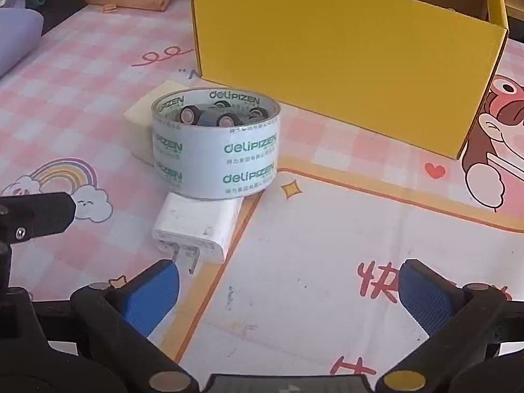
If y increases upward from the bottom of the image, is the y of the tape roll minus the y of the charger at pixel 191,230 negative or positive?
positive
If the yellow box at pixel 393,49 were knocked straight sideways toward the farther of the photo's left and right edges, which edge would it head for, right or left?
left
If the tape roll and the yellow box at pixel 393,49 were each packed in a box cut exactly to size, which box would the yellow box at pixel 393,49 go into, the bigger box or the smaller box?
the bigger box
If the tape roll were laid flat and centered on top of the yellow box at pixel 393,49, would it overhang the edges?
no
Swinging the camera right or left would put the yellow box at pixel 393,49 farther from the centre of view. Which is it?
left
